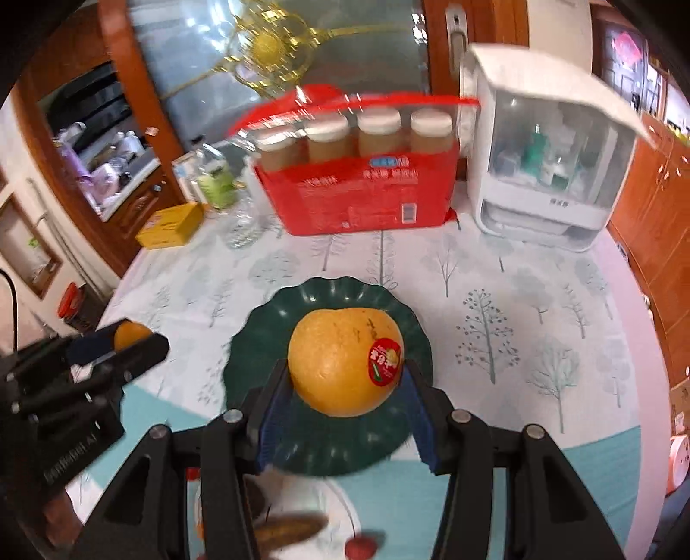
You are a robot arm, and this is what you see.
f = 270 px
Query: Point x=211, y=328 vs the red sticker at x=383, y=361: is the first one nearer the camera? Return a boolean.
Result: False
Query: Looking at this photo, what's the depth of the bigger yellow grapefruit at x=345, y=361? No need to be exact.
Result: Roughly 0.10 metres.
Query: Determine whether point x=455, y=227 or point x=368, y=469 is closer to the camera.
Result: Point x=368, y=469.
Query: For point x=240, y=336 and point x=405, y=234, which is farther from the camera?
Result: Point x=405, y=234.
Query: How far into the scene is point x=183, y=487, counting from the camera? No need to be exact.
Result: Roughly 0.05 metres.
